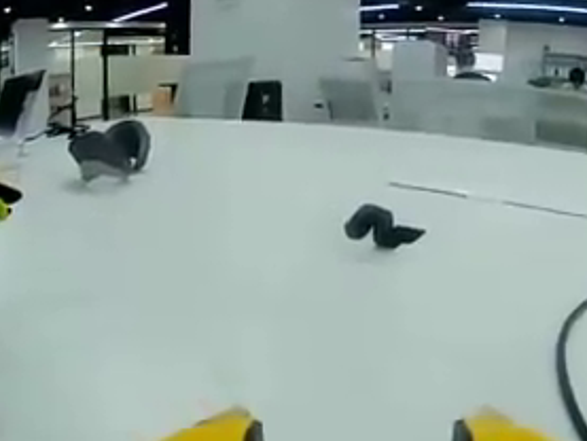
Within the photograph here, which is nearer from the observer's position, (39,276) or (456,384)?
(456,384)

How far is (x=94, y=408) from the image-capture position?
0.677 feet

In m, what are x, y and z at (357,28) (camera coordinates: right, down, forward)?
(0.508, -1.626, 3.508)

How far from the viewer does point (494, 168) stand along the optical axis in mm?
729

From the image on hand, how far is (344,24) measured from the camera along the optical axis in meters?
3.371

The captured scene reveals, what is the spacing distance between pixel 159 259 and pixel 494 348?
0.947ft

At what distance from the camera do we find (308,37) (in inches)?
121.53

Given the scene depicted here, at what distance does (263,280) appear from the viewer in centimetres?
35.3

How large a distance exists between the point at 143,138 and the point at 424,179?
488 millimetres

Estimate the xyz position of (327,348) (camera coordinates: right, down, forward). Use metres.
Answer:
(0.019, 0.077, 0.261)

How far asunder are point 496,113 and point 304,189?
0.848 metres

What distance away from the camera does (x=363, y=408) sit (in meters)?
0.208

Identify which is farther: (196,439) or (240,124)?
(240,124)

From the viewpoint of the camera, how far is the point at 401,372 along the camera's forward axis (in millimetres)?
235

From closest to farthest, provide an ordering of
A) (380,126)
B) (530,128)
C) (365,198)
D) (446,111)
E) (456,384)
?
1. (456,384)
2. (365,198)
3. (530,128)
4. (446,111)
5. (380,126)

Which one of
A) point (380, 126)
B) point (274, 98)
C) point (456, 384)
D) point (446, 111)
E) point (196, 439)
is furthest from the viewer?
point (274, 98)

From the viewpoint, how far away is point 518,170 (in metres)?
0.727

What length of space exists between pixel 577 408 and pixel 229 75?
1747mm

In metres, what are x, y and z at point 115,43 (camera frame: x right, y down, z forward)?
(-2.666, -2.521, 5.795)

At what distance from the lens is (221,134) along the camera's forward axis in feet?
3.772

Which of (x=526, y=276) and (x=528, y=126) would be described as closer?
(x=526, y=276)

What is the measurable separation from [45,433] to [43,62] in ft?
22.407

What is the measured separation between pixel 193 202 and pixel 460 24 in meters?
5.325
